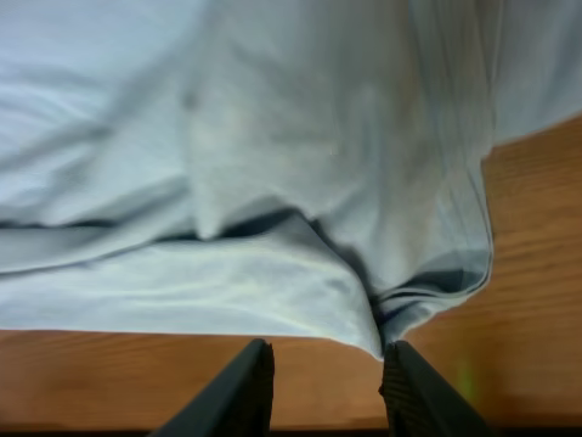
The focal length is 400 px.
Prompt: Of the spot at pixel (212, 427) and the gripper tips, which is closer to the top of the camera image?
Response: The gripper tips are nearer the top of the camera image than the spot at pixel (212, 427).

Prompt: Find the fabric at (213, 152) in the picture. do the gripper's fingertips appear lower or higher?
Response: In the picture, the gripper's fingertips appear lower than the fabric at (213, 152).

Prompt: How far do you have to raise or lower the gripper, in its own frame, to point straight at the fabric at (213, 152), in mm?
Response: According to the wrist camera, the fabric at (213, 152) sits relative to the claw's center line at 27 millimeters up.

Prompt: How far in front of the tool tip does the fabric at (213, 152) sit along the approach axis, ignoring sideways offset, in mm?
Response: In the gripper's forward direction, the gap from the tips to the fabric at (213, 152) measures 88 millimeters.

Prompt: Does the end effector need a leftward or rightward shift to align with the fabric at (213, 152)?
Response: To center on the fabric at (213, 152), the arm must translate left.

